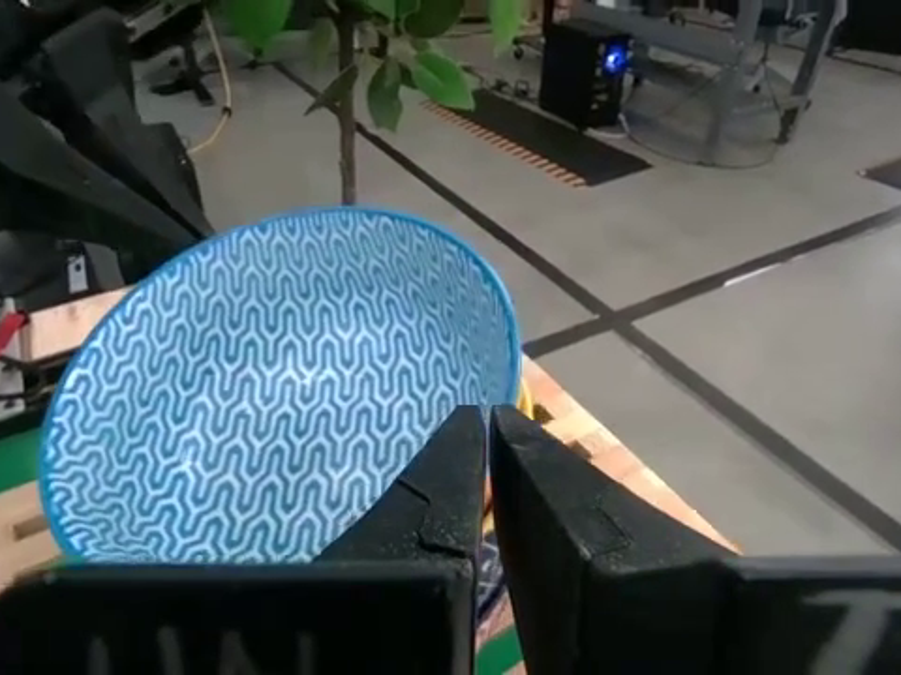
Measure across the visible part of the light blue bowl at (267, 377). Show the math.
Physical size: about 12.2 cm
Edge pixels: (62, 548), (459, 240)
Apparent size = sqrt((459 - 62)^2 + (548 - 240)^2) = 502 px
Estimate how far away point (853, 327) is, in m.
1.961
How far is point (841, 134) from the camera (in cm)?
326.6
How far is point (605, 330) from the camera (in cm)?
197.3
